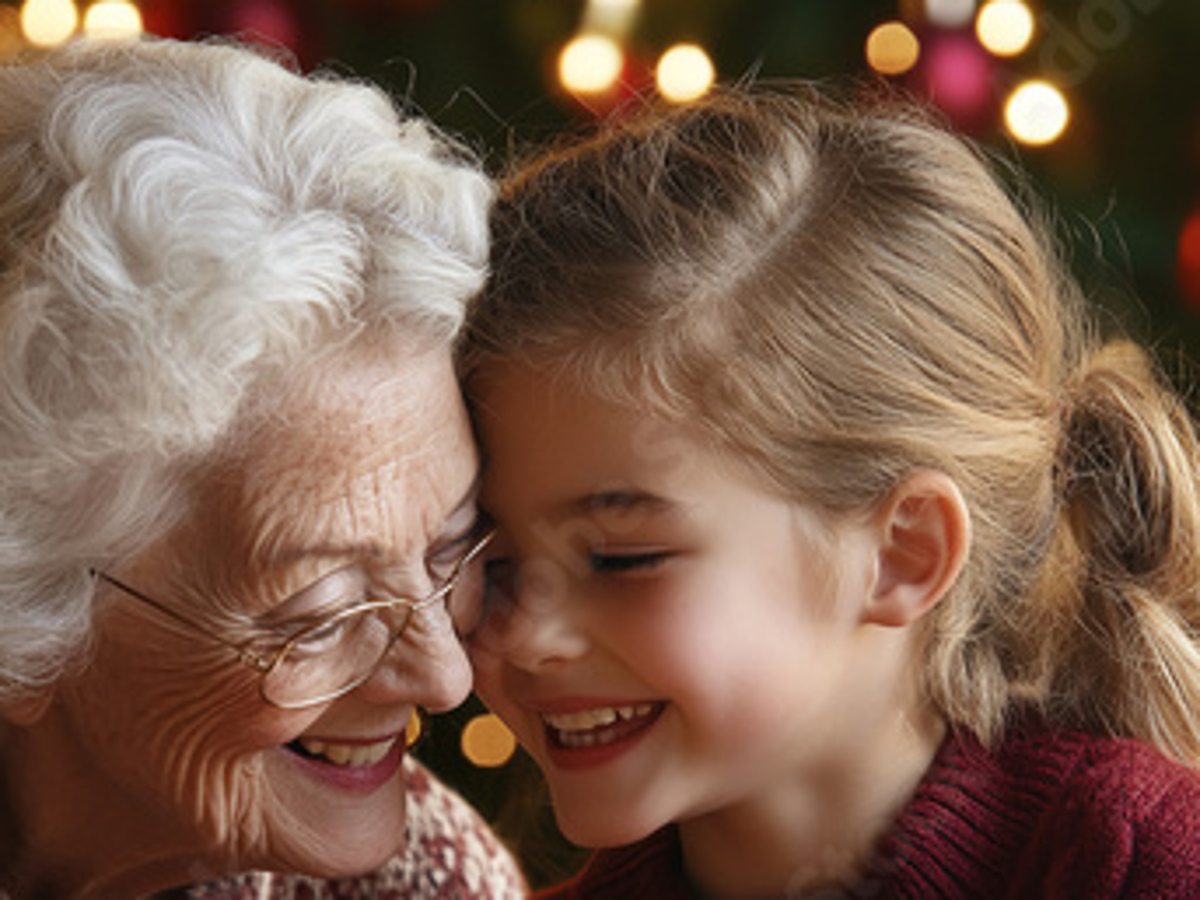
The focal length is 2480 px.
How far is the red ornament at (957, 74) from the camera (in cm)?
283.4
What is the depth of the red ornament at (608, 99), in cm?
287.7
